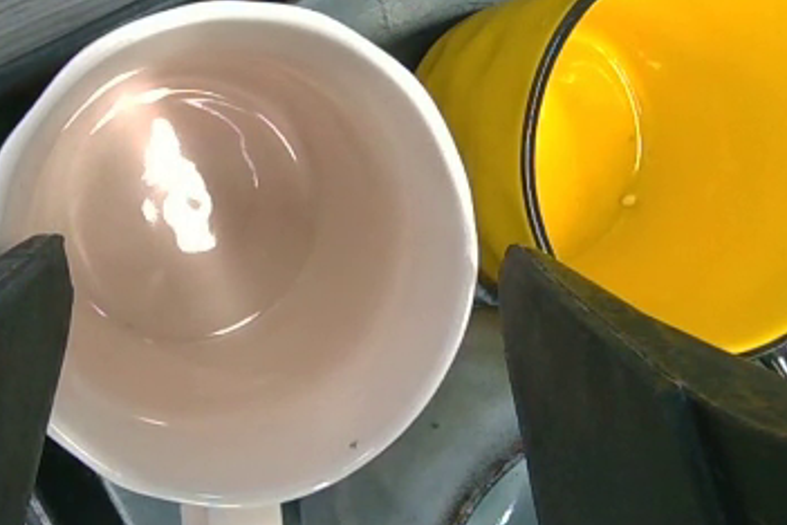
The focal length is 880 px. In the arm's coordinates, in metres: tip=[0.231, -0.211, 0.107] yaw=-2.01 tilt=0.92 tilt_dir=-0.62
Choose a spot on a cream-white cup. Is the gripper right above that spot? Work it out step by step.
Cream-white cup: at (245, 176)
Spot straight below the gripper: (204, 227)
Error right in the picture ≈ 0.011 m
Error up in the picture ≈ 0.014 m
Picture right, in the arm's axes = (cos(yaw), sin(yaw)) = (cos(-2.01), sin(-2.01)) = (-0.425, -0.905)
Picture up, in the arm's axes = (-sin(yaw), cos(yaw)) = (0.905, -0.425)
Move = error right · picture right + error up · picture up = 0.011 · (-0.425, -0.905) + 0.014 · (0.905, -0.425) = (0.008, -0.016) m
Goal = tip + move = (0.231, -0.211) + (0.008, -0.016) = (0.239, -0.227) m
Distance to move = √(0.008² + (-0.016)²) = 0.018 m
Lined up (within 0.02 m)? 0.018 < 0.02, so yes
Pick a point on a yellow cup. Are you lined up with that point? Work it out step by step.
Yellow cup: at (669, 122)
Spot straight below the gripper: (204, 227)
Error right in the picture ≈ 0.129 m
Error up in the picture ≈ 0.031 m
Picture right, in the arm's axes = (cos(yaw), sin(yaw)) = (cos(-2.01), sin(-2.01)) = (-0.425, -0.905)
Picture up, in the arm's axes = (-sin(yaw), cos(yaw)) = (0.905, -0.425)
Move = error right · picture right + error up · picture up = 0.129 · (-0.425, -0.905) + 0.031 · (0.905, -0.425) = (-0.027, -0.130) m
Goal = tip + move = (0.231, -0.211) + (-0.027, -0.130) = (0.204, -0.341) m
Distance to move = √((-0.027)² + (-0.130)²) = 0.133 m
Lined up (within 0.02 m)? 0.133 ≥ 0.02, so no
